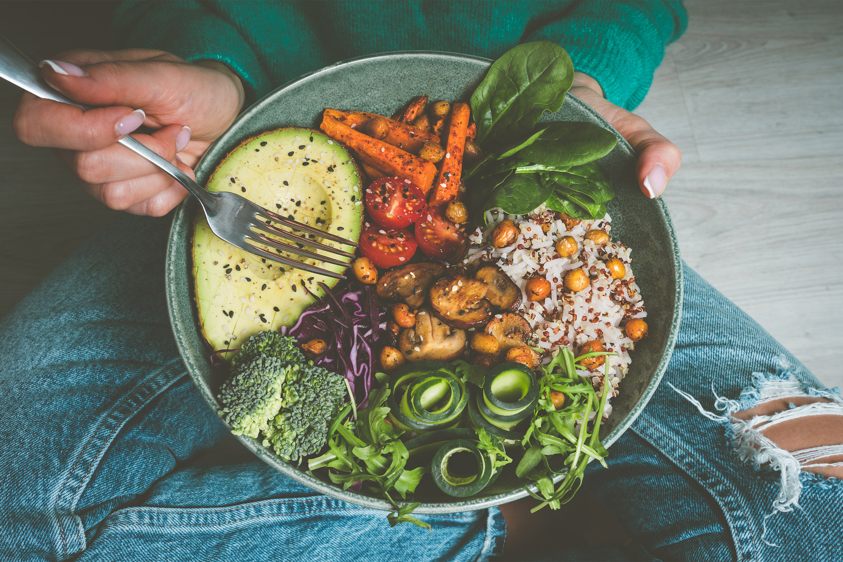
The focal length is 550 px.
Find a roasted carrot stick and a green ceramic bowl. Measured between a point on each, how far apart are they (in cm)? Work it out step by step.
Roasted carrot stick: at (380, 153), depth ≈ 25.3 cm
Green ceramic bowl: at (386, 98), depth ≈ 26.3 cm
Offset across the image ≈ 2.9 cm
Depth offset = 26.3 - 25.3 = 1.0 cm
Distance = √(offset across the image² + depth offset²) = √(2.9² + 1.0²) = 3.1 cm
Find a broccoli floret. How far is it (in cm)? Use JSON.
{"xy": [305, 411], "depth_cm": 21.7}
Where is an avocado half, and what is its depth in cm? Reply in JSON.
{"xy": [285, 191], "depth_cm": 25.3}
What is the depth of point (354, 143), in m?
0.254
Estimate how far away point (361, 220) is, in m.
0.256
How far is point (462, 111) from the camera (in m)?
0.257
